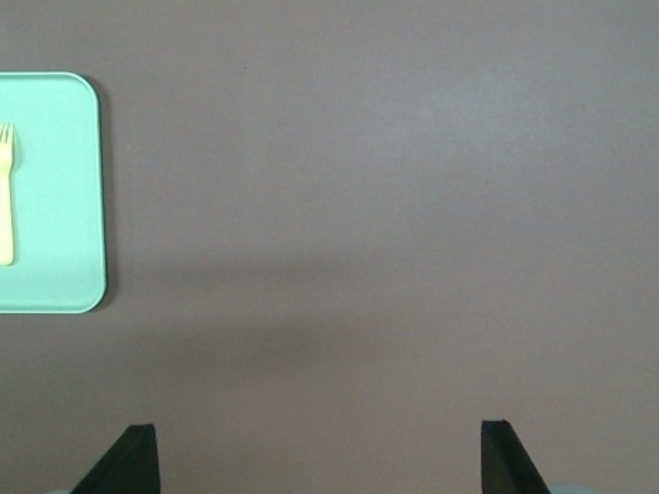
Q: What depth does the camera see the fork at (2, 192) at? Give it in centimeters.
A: 62.6
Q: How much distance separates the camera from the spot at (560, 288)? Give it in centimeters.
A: 60.1
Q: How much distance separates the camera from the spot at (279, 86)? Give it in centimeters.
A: 59.4
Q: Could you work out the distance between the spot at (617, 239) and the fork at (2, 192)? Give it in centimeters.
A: 68.4
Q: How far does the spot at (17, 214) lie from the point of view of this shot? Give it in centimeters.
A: 62.8
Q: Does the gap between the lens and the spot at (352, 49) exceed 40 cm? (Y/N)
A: Y
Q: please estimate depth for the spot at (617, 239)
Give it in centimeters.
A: 58.9
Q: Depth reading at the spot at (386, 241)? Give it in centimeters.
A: 60.8
